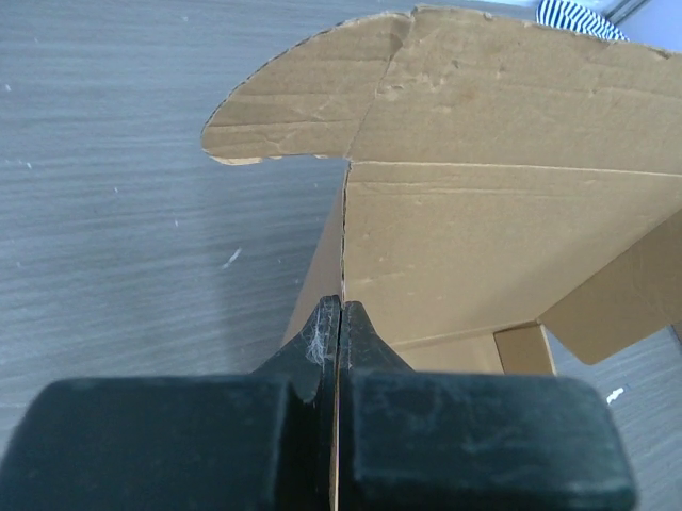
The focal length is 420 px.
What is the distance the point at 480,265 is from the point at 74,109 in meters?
0.36

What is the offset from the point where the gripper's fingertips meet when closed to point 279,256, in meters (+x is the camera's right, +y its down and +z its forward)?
(-0.054, -0.018, 0.233)

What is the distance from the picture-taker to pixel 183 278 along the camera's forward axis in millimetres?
348

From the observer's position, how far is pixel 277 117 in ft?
0.42

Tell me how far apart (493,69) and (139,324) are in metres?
0.31

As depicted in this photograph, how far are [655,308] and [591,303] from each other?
0.04 meters

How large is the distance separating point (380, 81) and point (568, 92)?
0.245ft

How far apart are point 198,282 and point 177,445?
1.106 ft

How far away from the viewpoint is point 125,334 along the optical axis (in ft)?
1.05

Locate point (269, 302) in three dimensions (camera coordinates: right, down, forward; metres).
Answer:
(-0.064, 0.040, 0.367)

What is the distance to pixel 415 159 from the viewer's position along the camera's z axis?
16.1cm

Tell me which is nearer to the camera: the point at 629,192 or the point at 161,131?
the point at 629,192

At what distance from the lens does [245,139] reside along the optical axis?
132 mm

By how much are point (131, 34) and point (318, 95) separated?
371mm

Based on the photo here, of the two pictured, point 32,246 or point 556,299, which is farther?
point 556,299

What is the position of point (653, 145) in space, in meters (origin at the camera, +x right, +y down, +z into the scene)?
(0.145, -0.052, 0.191)

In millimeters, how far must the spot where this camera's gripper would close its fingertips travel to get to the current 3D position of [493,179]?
95

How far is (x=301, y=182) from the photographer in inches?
16.17

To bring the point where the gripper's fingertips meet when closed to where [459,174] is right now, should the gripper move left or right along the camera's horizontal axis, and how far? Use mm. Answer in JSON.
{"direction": "right", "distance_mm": 53}

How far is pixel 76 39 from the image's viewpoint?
1.223 feet

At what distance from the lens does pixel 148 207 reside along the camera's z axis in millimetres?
354

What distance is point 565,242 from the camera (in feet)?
0.86

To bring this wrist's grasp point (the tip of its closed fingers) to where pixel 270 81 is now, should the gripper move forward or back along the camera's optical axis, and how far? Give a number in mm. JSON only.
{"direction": "back", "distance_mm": 35}

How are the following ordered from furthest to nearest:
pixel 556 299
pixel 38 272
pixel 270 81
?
pixel 556 299, pixel 38 272, pixel 270 81

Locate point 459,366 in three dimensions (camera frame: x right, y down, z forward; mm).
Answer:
(111, 103, 393)

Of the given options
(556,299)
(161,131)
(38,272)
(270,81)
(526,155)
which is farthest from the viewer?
(161,131)

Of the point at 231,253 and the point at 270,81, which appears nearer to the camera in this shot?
the point at 270,81
